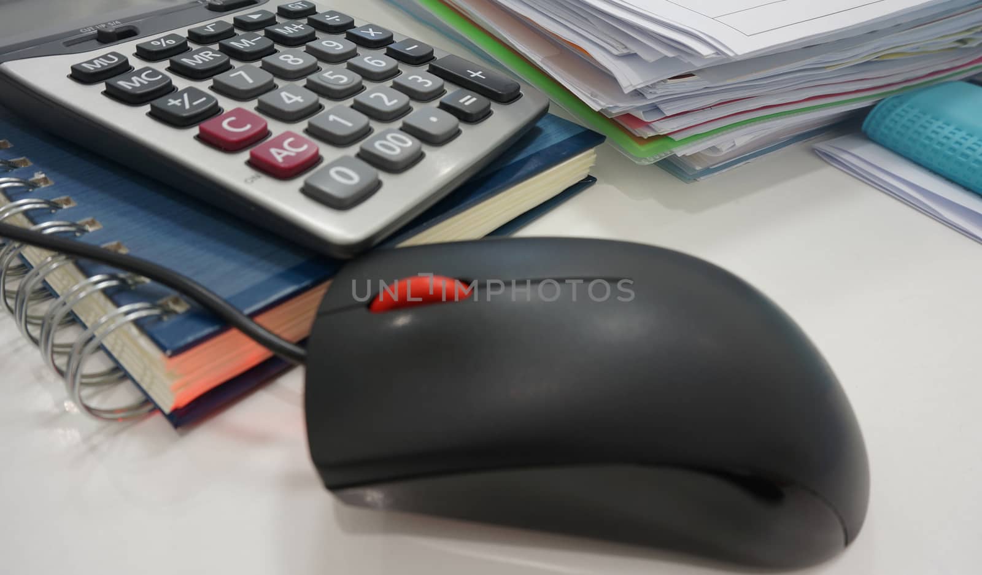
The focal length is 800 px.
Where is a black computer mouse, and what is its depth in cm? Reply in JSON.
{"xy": [584, 399], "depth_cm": 13.9}
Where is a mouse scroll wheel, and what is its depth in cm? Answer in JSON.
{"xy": [420, 293], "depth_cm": 15.8}
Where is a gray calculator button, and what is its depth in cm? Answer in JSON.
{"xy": [342, 183], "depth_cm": 17.7}
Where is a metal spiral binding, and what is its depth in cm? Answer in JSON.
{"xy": [92, 347], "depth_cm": 15.6}
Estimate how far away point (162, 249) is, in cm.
17.6
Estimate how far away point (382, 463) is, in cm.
13.9
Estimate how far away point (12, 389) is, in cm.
17.0
